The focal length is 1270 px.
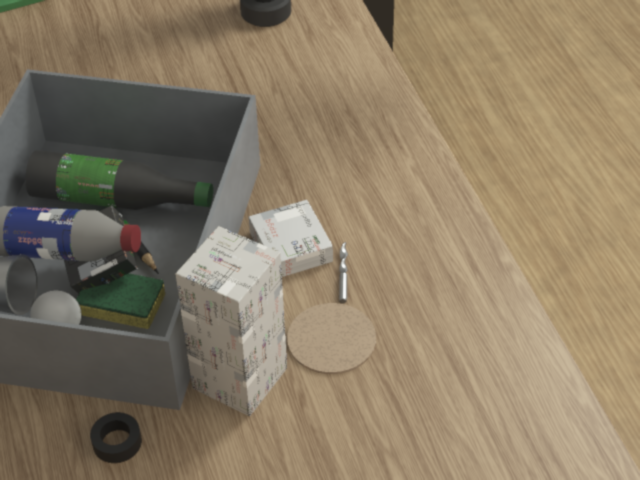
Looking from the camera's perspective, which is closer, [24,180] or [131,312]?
[131,312]

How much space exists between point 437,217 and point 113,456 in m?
0.515

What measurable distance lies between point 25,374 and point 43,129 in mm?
413

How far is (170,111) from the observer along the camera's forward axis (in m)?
1.628

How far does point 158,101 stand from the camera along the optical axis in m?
1.620

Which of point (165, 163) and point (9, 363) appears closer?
point (9, 363)

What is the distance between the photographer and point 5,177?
1593 millimetres

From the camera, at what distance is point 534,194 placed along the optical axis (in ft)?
9.568

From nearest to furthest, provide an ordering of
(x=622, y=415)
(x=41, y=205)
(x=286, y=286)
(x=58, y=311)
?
(x=58, y=311), (x=286, y=286), (x=41, y=205), (x=622, y=415)

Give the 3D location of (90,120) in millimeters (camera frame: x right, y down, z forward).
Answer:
(-300, -156, 1667)

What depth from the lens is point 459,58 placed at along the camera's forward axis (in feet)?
10.705

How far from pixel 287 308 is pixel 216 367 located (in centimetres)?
16.6

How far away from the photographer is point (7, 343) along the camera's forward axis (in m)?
1.376

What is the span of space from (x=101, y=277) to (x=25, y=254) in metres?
0.094

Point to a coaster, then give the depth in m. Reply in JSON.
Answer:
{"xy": [331, 338], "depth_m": 1.466}

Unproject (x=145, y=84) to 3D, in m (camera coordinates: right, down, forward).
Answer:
(-0.220, -0.196, 1.605)

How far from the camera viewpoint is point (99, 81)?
1614 mm

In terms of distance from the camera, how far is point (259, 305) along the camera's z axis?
1.306 meters
